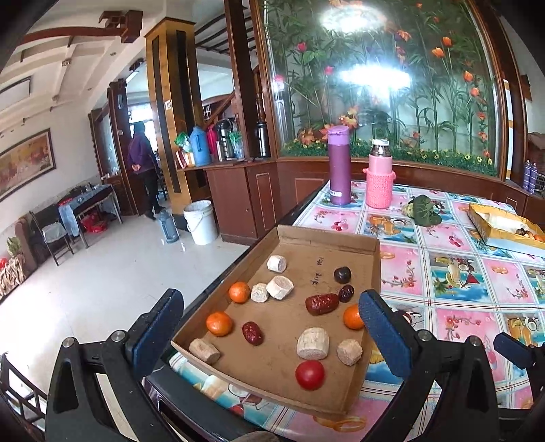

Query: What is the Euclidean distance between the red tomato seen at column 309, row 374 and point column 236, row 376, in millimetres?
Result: About 84 mm
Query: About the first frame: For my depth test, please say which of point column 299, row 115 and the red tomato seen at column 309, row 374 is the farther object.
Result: Point column 299, row 115
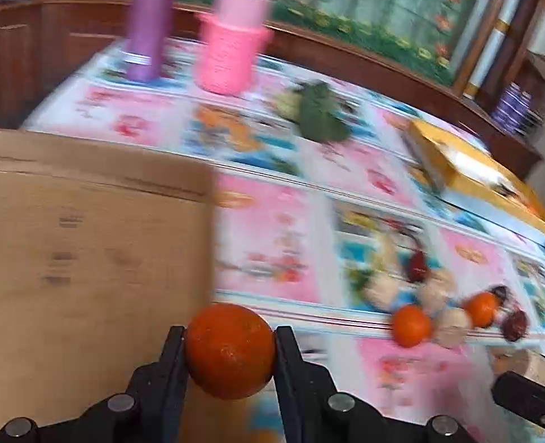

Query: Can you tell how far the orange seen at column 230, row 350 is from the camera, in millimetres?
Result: About 100 mm
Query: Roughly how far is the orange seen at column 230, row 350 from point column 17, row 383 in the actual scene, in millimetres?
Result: About 127 mm
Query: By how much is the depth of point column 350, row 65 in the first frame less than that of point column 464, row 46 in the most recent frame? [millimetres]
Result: 249 mm
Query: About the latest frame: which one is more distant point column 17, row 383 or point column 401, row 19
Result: Point column 401, row 19
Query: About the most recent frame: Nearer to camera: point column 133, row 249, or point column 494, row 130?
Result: Point column 133, row 249
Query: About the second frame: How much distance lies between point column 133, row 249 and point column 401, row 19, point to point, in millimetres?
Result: About 1503 mm
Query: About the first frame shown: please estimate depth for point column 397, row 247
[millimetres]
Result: About 362 mm
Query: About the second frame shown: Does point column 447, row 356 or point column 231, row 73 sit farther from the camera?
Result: Point column 231, row 73
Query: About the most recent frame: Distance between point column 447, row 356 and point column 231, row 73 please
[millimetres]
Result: About 408 mm
